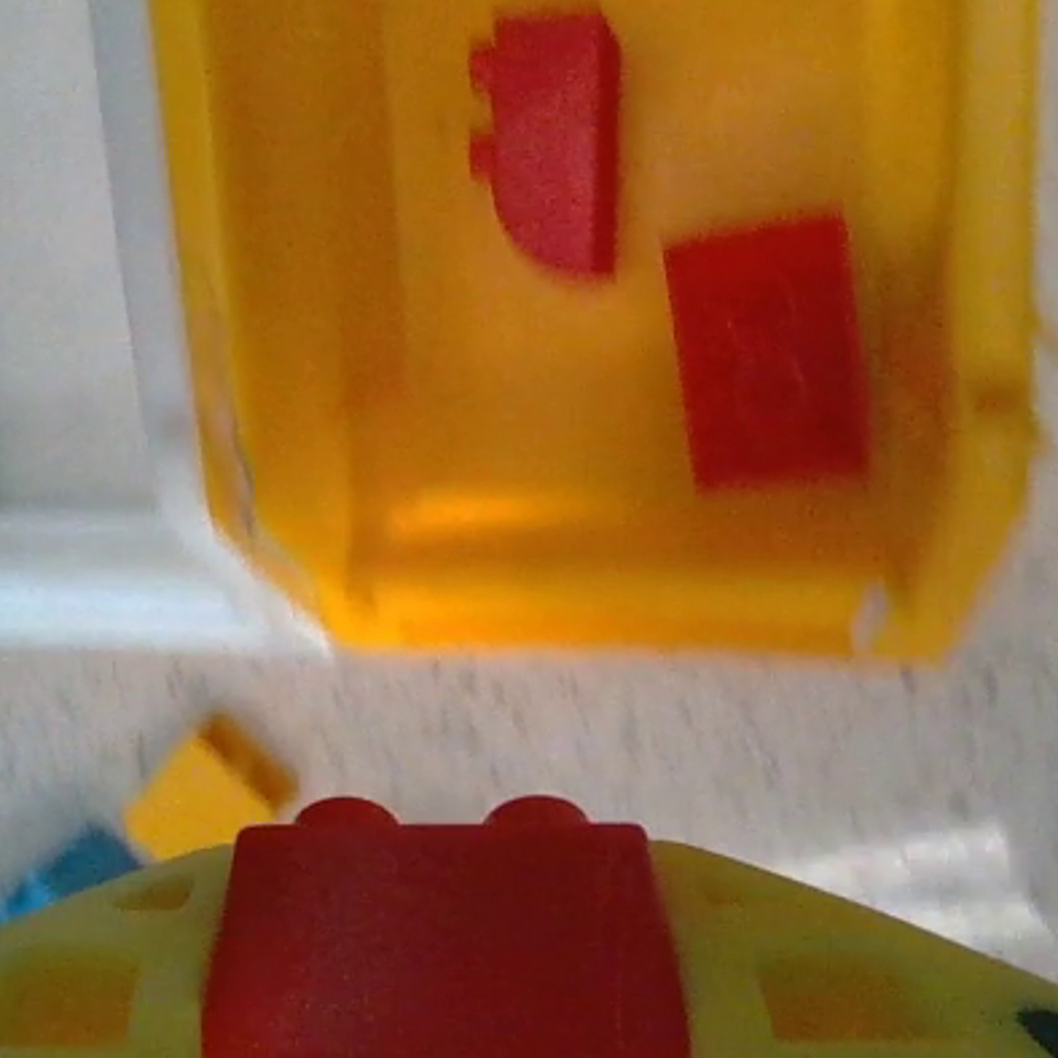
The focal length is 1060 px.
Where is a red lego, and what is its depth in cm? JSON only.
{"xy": [422, 984], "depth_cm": 6.5}
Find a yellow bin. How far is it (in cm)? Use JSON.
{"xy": [447, 457], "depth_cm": 23.9}
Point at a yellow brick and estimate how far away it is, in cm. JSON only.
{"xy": [221, 782], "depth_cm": 26.6}
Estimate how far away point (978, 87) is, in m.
0.13
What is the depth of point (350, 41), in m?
0.20
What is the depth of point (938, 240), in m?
0.14
